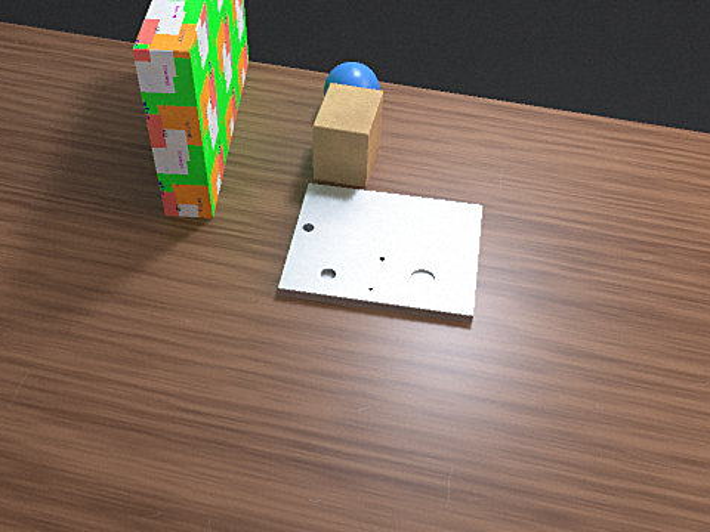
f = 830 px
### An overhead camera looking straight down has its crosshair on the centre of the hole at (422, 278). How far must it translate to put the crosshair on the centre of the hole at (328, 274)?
8.0 cm

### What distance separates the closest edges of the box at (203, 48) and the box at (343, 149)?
8.7 cm

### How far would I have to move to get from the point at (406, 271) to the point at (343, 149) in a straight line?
13.5 cm

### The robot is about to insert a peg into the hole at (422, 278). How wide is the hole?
2.2 cm

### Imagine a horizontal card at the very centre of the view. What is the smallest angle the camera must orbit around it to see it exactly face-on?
42°

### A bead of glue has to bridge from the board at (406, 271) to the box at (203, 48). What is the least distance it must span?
7.9 cm

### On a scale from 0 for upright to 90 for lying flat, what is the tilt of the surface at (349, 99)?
90°

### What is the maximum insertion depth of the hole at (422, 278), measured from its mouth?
0.4 cm

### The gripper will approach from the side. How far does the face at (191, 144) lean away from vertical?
0°

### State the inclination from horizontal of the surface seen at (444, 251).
0°

